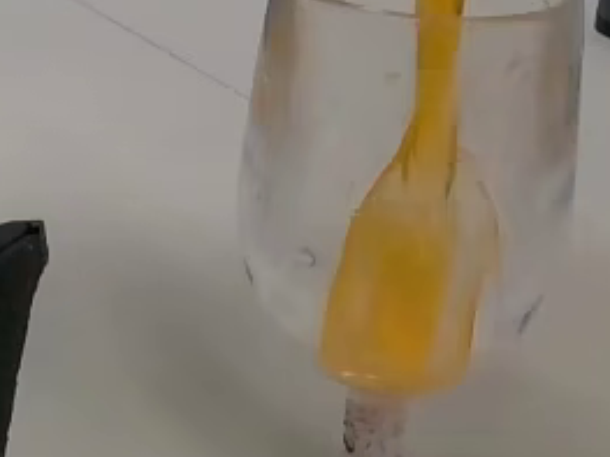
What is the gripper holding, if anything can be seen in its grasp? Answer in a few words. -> Nothing that can be seen
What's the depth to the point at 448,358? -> ~189 mm
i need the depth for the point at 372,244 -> ~177 mm
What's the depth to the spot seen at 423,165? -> ~167 mm
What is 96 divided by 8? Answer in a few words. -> Twelve
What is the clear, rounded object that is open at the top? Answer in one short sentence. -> It is a transparent drinking glass.
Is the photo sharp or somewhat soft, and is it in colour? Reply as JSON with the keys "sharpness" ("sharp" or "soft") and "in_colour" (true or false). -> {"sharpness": "soft", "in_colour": true}
